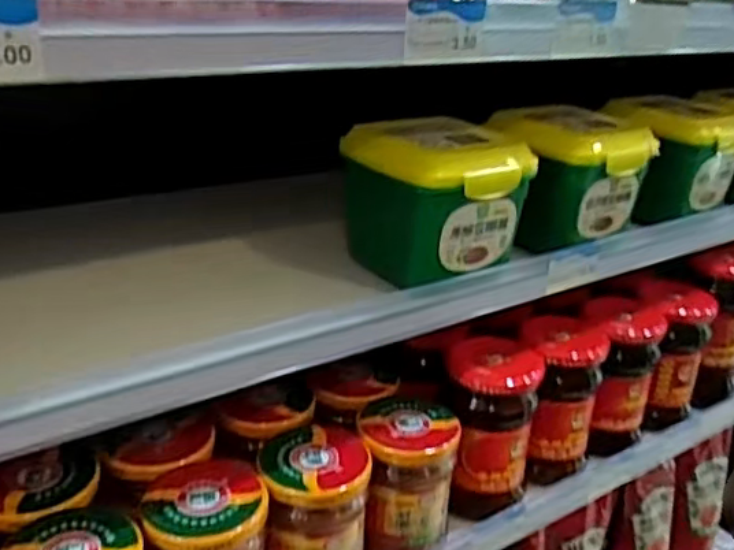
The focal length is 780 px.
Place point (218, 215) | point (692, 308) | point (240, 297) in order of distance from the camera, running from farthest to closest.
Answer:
point (692, 308), point (218, 215), point (240, 297)

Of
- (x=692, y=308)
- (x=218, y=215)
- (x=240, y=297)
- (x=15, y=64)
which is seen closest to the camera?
(x=15, y=64)

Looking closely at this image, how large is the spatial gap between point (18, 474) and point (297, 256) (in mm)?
202

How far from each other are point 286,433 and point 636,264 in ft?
1.000

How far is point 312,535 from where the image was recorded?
44.8 cm

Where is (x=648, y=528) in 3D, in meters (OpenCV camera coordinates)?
(0.264, 0.238, 0.727)

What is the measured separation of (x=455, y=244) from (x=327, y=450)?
0.142 metres

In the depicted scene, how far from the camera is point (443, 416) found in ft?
1.627

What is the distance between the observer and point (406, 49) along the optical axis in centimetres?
37.0

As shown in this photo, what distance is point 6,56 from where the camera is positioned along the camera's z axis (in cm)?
27.4

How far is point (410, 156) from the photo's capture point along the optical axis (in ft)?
1.434

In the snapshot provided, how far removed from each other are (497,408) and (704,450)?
0.355m

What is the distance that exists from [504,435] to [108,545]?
257 mm

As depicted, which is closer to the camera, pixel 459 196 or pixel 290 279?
pixel 459 196

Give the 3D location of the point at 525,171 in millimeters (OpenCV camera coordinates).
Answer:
(93, -61, 455)

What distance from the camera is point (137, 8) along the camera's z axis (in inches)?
13.04

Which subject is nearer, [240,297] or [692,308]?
[240,297]

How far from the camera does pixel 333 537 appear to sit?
0.447 metres

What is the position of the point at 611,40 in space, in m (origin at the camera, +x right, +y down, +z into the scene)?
(0.143, -0.137, 0.453)

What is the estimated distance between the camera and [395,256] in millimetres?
457

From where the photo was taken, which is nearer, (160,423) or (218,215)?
(160,423)

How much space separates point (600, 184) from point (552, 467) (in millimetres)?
213

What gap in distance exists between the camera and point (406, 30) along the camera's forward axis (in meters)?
0.366
